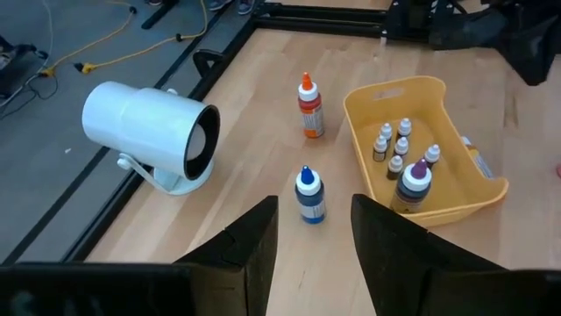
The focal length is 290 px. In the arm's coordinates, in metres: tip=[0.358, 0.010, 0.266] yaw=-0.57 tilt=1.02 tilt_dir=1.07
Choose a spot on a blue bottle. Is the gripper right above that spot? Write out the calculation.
Blue bottle: pixel (308, 188)
Spot straight below the gripper: below the image
Gap right in the image ≈ -0.003 m
Gap up in the image ≈ 0.119 m
Image right, in the arm's axes = (cos(yaw), sin(yaw)) = (cos(-0.57), sin(-0.57)) = (0.842, -0.540)
Image up, in the arm's axes = (-sin(yaw), cos(yaw)) = (0.540, 0.842)
Move = gap right × image right + gap up × image up = -0.003 × (0.842, -0.540) + 0.119 × (0.540, 0.842) = (0.062, 0.102) m
Goal = tip + move = (0.358, 0.010) + (0.062, 0.102) = (0.420, 0.112) m
Length of the move = √(0.062² + 0.102²) = 0.119 m
Lined up (within 0.02 m)? 0.119 ≥ 0.02, so no
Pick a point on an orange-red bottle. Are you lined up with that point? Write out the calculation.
Orange-red bottle: pixel (308, 95)
Spot straight below the gripper: below the image
Gap right in the image ≈ 0.006 m
Gap up in the image ≈ 0.271 m
Image right, in the arm's axes = (cos(yaw), sin(yaw)) = (cos(-0.57), sin(-0.57)) = (0.842, -0.540)
Image up, in the arm's axes = (-sin(yaw), cos(yaw)) = (0.540, 0.842)
Move = gap right × image right + gap up × image up = 0.006 × (0.842, -0.540) + 0.271 × (0.540, 0.842) = (0.151, 0.225) m
Goal = tip + move = (0.358, 0.010) + (0.151, 0.225) = (0.509, 0.235) m
Length of the move = √(0.151² + 0.225²) = 0.271 m
Lined up (within 0.02 m)? 0.271 ≥ 0.02, so no
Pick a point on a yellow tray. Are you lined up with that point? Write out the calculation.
Yellow tray: pixel (384, 102)
Spot straight below the gripper: below the image
Gap right in the image ≈ 0.116 m
Gap up in the image ≈ 0.273 m
Image right, in the arm's axes = (cos(yaw), sin(yaw)) = (cos(-0.57), sin(-0.57)) = (0.842, -0.540)
Image up, in the arm's axes = (-sin(yaw), cos(yaw)) = (0.540, 0.842)
Move = gap right × image right + gap up × image up = 0.116 × (0.842, -0.540) + 0.273 × (0.540, 0.842) = (0.245, 0.167) m
Goal = tip + move = (0.358, 0.010) + (0.245, 0.167) = (0.603, 0.177) m
Length of the move = √(0.245² + 0.167²) = 0.297 m
Lined up (within 0.02 m)? 0.297 ≥ 0.02, so no
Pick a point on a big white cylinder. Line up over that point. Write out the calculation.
Big white cylinder: pixel (141, 121)
Spot straight below the gripper: below the image
Gap right in the image ≈ -0.201 m
Gap up in the image ≈ 0.200 m
Image right, in the arm's axes = (cos(yaw), sin(yaw)) = (cos(-0.57), sin(-0.57)) = (0.842, -0.540)
Image up, in the arm's axes = (-sin(yaw), cos(yaw)) = (0.540, 0.842)
Move = gap right × image right + gap up × image up = -0.201 × (0.842, -0.540) + 0.200 × (0.540, 0.842) = (-0.061, 0.277) m
Goal = tip + move = (0.358, 0.010) + (-0.061, 0.277) = (0.297, 0.287) m
Length of the move = √((-0.061)² + 0.277²) = 0.284 m
Lined up before the move (within 0.02 m)? 0.284 ≥ 0.02, so no
